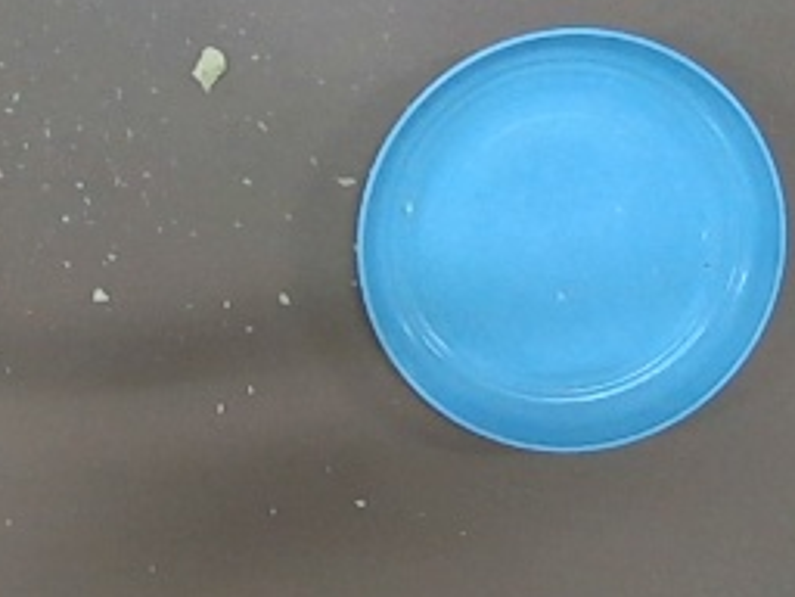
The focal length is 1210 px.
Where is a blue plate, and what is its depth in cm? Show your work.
Pixel: (569, 250)
Edges: (358, 239), (784, 239)
Size in pixels = 784 - 358 = 426 px
Actual size ≈ 19.8 cm
Distance from the camera = focal length * actual size / size in pixels = 1210 * 19.8 / 426 = 56.2 cm
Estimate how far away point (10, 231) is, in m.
0.580
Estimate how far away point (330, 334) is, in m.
0.588
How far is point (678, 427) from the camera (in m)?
0.595
